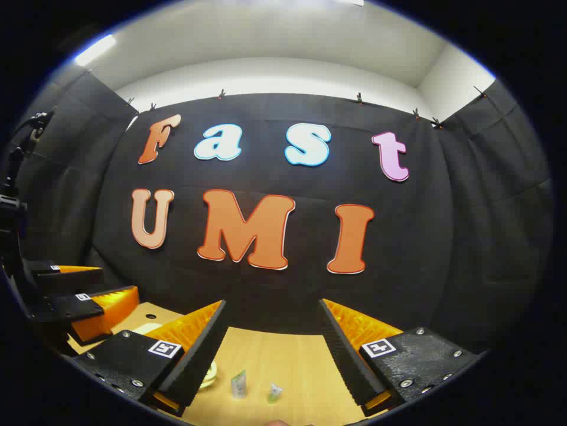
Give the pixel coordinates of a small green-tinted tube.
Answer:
(276, 392)

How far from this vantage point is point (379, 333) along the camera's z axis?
0.260 feet

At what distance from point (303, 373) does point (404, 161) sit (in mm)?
973

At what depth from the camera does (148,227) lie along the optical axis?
0.682 m

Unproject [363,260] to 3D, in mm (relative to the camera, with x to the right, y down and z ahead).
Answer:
(283, 178, 624)

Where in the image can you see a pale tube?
(239, 384)

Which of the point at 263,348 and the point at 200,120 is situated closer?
the point at 263,348

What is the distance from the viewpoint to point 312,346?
609mm

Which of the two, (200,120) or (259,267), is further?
(200,120)

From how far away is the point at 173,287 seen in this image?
64.4 centimetres

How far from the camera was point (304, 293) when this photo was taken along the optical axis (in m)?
0.620

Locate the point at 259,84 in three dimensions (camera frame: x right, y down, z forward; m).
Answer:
(-0.110, -0.820, 0.860)

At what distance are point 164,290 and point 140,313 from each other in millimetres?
255

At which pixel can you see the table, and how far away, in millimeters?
(276, 355), 523 millimeters

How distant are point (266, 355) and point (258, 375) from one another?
0.132m

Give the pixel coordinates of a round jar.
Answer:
(209, 373)

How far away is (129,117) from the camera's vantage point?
766 mm

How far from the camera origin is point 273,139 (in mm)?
713

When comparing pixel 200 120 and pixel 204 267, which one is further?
pixel 200 120

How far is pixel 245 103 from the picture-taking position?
0.775 m

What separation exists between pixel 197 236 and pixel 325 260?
46.6 cm
